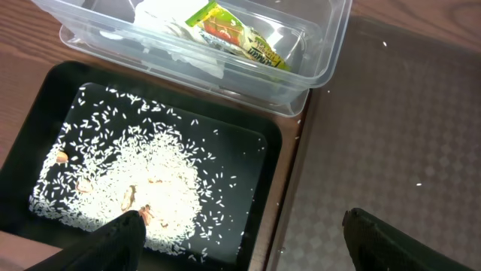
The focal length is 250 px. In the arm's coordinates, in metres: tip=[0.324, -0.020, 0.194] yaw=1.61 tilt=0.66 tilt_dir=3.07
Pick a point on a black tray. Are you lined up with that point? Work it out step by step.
Black tray: at (252, 132)
Spot straight below the gripper: (227, 197)
Error right in the image ~ 0.031 m
Error up in the image ~ 0.080 m
Image right, in the arm's axes = (cos(yaw), sin(yaw)) = (cos(1.61), sin(1.61)) = (-0.039, 0.999)
Image up, in the arm's axes = (-sin(yaw), cos(yaw)) = (-0.999, -0.039)
Move = error right * image right + error up * image up = 0.031 * (-0.039, 0.999) + 0.080 * (-0.999, -0.039) = (-0.081, 0.028) m
New position = tip + move = (0.324, -0.020) + (-0.081, 0.028) = (0.243, 0.008) m
Length of the move = sqrt((-0.081)**2 + 0.028**2) = 0.086 m
Lined up (within 0.02 m)? 0.086 >= 0.02, so no
